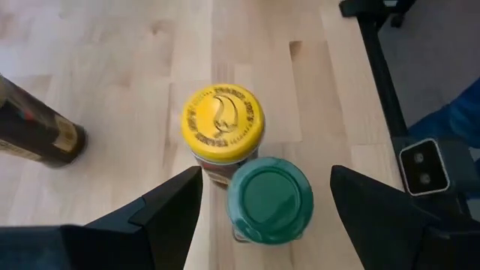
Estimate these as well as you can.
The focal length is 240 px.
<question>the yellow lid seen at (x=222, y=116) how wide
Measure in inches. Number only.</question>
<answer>1.8</answer>
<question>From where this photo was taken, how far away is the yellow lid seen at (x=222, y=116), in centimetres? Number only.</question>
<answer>13.7</answer>
